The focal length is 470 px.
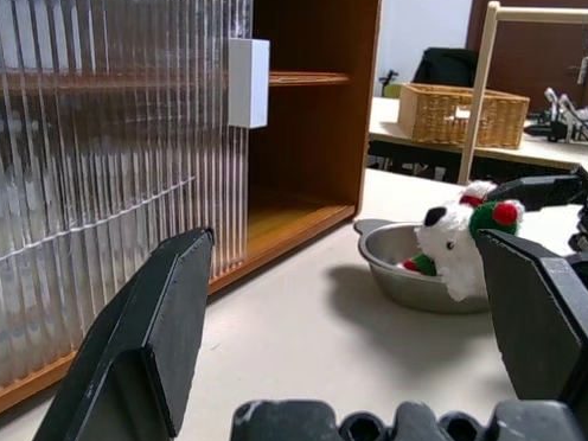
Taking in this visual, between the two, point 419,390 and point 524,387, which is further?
point 419,390

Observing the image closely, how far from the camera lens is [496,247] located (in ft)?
0.322

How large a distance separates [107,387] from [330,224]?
0.448 meters

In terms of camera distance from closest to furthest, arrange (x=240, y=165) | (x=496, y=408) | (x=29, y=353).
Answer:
(x=496, y=408)
(x=29, y=353)
(x=240, y=165)

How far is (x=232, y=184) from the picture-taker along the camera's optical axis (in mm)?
358

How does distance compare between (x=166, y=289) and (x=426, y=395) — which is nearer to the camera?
(x=166, y=289)

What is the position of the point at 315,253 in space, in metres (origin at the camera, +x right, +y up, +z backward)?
(0.022, -0.033, -0.465)

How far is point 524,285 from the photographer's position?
0.085m

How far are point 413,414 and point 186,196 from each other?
0.912ft

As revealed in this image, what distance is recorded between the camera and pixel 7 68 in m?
0.212

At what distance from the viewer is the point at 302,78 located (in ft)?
1.400

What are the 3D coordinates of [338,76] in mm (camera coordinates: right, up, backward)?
(46, 149, -476)

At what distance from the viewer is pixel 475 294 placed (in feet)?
1.103

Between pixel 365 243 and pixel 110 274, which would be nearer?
pixel 110 274

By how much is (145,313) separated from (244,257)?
32.0 cm

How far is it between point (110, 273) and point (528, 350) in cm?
25.0

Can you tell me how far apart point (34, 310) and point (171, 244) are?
7.59 inches

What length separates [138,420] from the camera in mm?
73

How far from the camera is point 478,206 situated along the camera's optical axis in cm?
31.3

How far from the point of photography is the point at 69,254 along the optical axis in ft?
0.840

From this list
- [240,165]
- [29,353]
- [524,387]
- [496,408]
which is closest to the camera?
[496,408]

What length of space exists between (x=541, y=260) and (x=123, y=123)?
0.793 ft

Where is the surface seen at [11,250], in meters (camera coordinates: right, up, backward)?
(-0.138, -0.015, -0.230)
